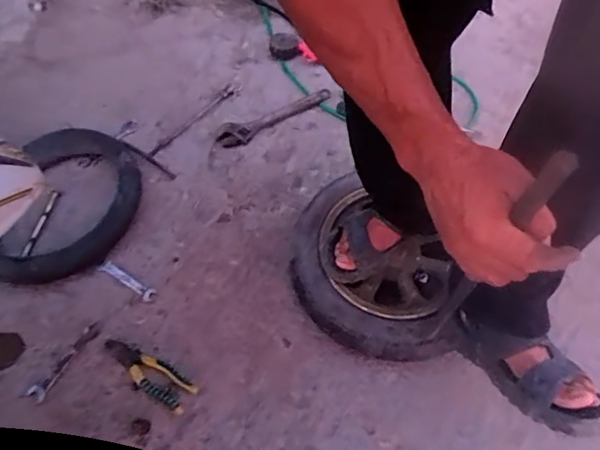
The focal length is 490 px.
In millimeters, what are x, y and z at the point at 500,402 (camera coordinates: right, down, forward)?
(346, 306, 848)

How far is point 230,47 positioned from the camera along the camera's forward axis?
1.351 m

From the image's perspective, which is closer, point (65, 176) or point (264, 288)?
point (264, 288)

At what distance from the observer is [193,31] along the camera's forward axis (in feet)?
4.528

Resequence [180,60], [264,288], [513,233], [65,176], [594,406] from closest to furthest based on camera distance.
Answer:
[513,233]
[594,406]
[264,288]
[65,176]
[180,60]

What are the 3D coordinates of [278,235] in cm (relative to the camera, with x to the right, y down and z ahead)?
(-4.6, 2.1, 102.6)

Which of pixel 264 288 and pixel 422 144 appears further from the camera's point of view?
pixel 264 288

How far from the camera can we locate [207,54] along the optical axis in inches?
52.64

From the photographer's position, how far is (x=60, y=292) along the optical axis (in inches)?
38.38

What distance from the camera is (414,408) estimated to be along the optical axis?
0.855 metres

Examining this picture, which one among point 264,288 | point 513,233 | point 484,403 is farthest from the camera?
point 264,288

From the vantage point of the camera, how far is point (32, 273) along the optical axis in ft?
3.279

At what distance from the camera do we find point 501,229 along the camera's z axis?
1.209 feet

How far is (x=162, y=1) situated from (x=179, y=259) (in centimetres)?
86.8

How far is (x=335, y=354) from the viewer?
89.6cm

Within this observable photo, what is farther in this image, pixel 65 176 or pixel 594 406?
pixel 65 176

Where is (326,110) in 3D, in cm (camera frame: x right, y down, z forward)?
(6.3, -27.8, 119.8)

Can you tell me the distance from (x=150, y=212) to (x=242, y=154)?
0.252m

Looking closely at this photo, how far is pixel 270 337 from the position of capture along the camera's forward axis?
36.28 inches

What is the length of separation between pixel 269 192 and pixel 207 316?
310 millimetres

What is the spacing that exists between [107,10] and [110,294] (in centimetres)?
91.9

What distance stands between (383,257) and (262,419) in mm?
354

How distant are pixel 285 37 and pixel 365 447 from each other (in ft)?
3.210
